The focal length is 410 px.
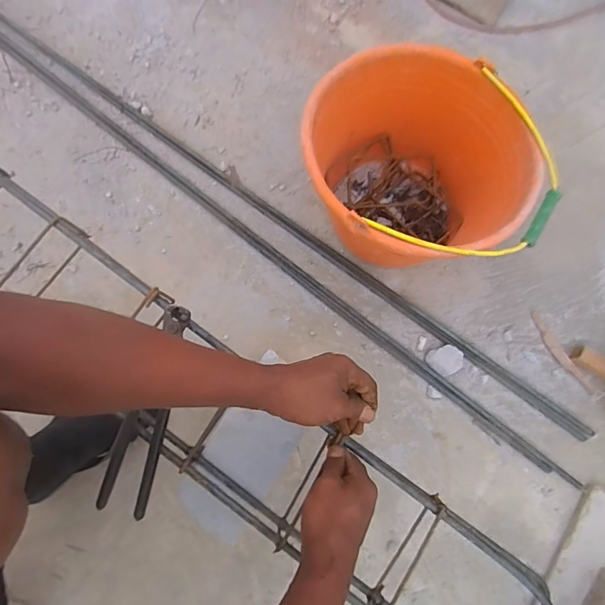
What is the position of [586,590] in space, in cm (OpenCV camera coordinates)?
(41.6, 42.3, 60.0)

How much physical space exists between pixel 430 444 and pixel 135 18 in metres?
1.029

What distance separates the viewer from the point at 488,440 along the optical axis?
26.09 inches

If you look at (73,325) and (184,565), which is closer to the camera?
(73,325)

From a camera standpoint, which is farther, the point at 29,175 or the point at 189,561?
the point at 29,175

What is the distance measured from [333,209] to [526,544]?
23.33 inches

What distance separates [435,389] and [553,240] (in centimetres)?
34.7

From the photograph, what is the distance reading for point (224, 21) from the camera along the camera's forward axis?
2.684 ft

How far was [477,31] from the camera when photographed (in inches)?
32.27

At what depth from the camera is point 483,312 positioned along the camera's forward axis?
2.334 feet

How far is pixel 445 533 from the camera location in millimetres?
637

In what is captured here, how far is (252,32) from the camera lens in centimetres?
81.9

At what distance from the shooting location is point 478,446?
0.661 m

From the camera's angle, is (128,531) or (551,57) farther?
(551,57)

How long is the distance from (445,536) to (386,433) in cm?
17.7

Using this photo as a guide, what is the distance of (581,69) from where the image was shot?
80.3 centimetres

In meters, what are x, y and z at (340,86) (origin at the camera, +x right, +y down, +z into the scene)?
(0.054, -0.306, 0.577)

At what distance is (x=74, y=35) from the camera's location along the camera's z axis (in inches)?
33.49

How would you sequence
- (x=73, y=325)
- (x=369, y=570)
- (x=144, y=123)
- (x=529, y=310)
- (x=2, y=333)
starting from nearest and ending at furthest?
(x=2, y=333)
(x=73, y=325)
(x=369, y=570)
(x=529, y=310)
(x=144, y=123)

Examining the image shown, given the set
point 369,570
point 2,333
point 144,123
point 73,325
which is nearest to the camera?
point 2,333

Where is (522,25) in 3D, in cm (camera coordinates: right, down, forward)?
(44.5, -56.2, 82.9)

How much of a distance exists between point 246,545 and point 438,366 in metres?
0.417

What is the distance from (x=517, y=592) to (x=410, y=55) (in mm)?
793
